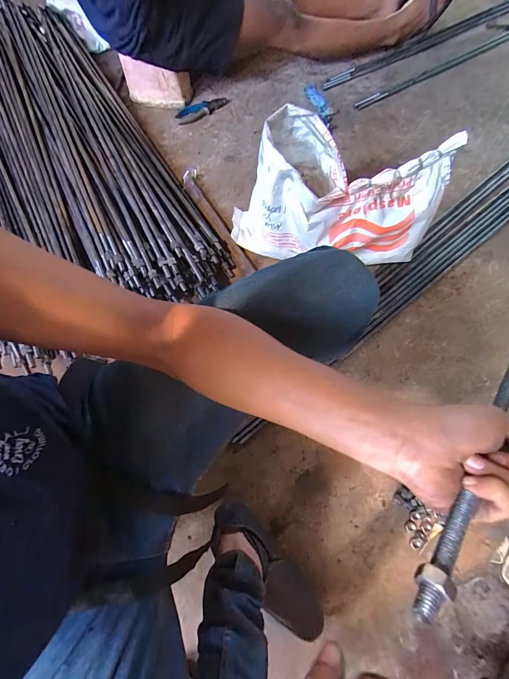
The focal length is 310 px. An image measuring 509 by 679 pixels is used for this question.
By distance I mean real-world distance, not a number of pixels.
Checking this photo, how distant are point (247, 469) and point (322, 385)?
49.2 cm

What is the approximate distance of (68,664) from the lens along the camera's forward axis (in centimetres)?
30.7

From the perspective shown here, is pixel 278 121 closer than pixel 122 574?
No

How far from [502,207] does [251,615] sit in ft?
3.592

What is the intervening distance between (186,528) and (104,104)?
49.77 inches

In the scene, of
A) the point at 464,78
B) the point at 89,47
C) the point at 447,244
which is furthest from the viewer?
the point at 89,47

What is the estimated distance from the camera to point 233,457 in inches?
26.93

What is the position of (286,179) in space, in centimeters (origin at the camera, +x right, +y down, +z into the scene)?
(6.5, -32.1, 62.2)

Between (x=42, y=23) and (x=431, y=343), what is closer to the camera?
(x=431, y=343)

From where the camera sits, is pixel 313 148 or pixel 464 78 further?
pixel 464 78

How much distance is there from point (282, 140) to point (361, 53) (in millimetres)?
665

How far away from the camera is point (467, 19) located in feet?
3.373

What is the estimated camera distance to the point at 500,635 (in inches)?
22.13

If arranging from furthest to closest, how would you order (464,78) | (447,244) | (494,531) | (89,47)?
(89,47) → (464,78) → (447,244) → (494,531)

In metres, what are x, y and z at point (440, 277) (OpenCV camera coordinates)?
(0.476, -0.159, 0.790)

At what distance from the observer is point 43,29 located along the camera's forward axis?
107.8cm

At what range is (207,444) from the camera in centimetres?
40.3

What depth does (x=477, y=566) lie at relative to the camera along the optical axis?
582mm

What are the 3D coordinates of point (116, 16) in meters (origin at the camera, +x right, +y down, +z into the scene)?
(-0.339, -0.796, 0.762)

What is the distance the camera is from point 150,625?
1.145 feet

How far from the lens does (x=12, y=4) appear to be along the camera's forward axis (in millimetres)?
1034

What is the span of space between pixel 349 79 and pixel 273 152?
0.682 meters

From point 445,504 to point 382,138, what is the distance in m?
1.059
